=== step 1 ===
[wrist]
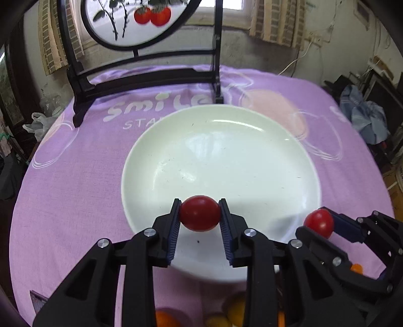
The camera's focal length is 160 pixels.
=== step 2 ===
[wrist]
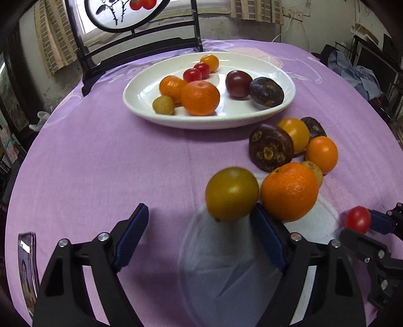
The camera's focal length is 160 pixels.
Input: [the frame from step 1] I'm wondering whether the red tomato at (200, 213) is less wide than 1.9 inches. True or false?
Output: True.
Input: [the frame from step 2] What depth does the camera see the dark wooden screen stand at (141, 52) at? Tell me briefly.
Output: Roughly 13.0 inches.
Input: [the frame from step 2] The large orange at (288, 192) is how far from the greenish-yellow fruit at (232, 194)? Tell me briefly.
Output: Approximately 1.5 inches.
